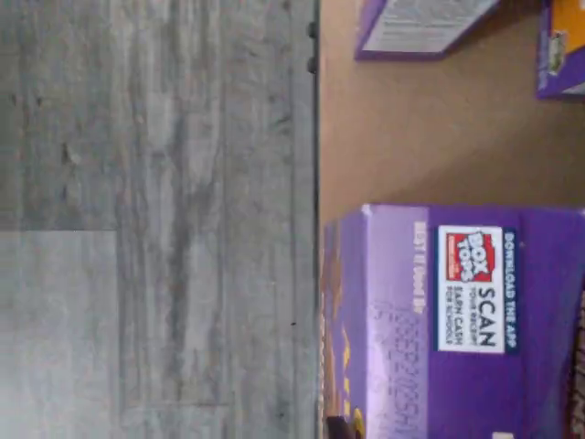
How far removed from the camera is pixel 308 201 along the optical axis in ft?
1.272

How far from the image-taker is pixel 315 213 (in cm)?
32.7

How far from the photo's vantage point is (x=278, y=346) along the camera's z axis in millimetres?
394

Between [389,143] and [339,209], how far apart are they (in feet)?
0.157

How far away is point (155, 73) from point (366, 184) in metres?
0.169

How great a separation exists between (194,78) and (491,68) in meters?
0.192

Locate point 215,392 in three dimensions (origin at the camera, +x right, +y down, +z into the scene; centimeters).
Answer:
(-6.1, 11.6, 39.5)

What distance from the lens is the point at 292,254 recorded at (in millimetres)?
390

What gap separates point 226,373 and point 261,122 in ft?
0.589

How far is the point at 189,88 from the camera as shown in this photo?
1.243 feet

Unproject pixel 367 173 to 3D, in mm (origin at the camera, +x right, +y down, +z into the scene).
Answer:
(39, -33, 318)

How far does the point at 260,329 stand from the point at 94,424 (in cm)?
13.5

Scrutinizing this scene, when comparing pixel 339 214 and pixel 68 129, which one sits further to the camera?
pixel 68 129

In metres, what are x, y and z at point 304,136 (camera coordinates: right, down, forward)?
(0.003, -0.065, 0.384)

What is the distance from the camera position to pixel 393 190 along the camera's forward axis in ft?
1.048

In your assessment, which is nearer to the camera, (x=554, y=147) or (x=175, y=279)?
(x=554, y=147)

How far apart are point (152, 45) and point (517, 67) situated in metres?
0.234

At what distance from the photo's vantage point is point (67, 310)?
0.387 m

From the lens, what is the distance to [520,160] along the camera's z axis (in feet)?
1.046

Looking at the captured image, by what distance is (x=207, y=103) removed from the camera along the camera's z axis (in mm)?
380

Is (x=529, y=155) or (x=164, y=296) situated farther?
(x=164, y=296)
